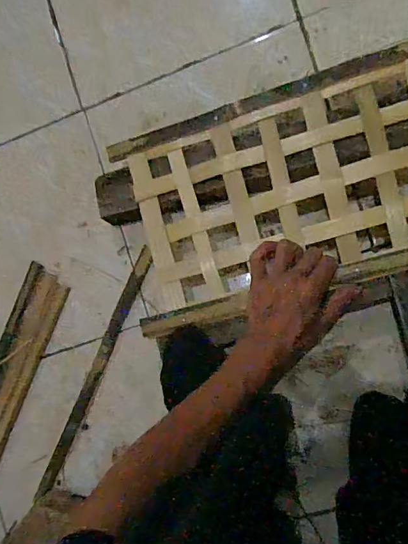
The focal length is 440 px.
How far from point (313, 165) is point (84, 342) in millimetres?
372

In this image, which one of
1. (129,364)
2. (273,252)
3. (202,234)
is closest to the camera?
(273,252)

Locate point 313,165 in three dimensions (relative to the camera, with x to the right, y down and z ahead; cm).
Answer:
(12.5, -11.7, 51.1)

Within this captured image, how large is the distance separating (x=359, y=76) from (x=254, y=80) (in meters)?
0.138

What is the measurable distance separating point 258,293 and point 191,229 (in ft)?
0.388

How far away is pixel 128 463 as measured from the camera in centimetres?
37.2

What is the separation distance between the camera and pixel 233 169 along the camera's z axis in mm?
530

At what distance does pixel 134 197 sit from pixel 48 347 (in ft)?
0.796

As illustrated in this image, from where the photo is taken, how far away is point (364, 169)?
497 millimetres

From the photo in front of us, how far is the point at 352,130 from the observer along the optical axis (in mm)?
503

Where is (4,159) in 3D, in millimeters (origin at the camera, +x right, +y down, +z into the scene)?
(-263, -143, 622)

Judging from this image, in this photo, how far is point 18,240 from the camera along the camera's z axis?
0.648 metres

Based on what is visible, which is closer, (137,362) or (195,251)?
(195,251)

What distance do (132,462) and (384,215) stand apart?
1.219ft

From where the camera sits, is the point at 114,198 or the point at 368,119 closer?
the point at 368,119

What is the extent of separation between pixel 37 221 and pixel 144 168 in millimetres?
195

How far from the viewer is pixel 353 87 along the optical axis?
0.506 meters

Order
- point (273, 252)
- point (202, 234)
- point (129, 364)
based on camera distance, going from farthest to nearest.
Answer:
point (129, 364), point (202, 234), point (273, 252)

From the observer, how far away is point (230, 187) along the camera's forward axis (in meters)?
0.532

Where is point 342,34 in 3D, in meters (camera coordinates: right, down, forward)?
(0.172, -0.289, 0.582)

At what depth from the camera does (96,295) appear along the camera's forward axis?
0.613 meters

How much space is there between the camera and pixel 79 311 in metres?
0.614

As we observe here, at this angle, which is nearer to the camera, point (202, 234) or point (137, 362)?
point (202, 234)
